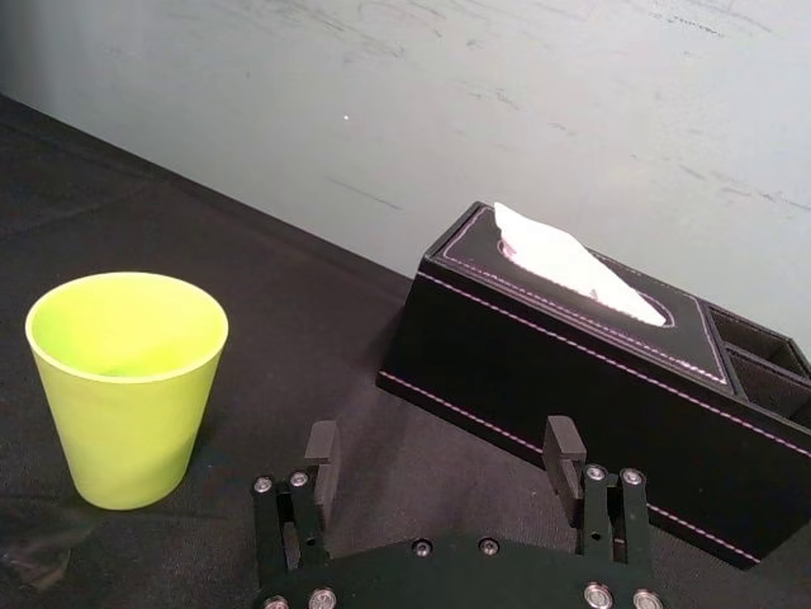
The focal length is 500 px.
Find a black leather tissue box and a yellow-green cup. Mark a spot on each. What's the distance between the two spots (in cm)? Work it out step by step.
Black leather tissue box: at (596, 382), depth ≈ 26.0 cm
Yellow-green cup: at (128, 382), depth ≈ 15.4 cm
Offset in the image plane ≈ 18.5 cm
Depth offset = 26.0 - 15.4 = 10.6 cm
Total distance = sqrt(offset in the image plane^2 + depth offset^2) = sqrt(18.5^2 + 10.6^2) = 21.3 cm
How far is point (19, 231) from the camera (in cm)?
33.1
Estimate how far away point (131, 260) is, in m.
0.342
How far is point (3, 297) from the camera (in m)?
0.279
